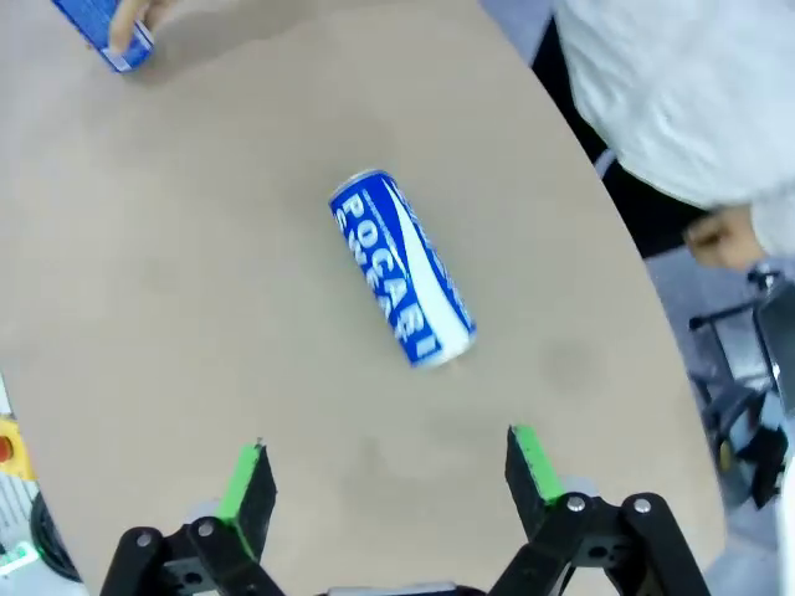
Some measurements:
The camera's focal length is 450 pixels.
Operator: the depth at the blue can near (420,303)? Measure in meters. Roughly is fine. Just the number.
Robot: 0.28
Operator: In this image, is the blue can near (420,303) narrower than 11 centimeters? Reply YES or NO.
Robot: YES
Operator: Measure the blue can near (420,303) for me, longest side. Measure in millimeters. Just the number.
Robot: 135
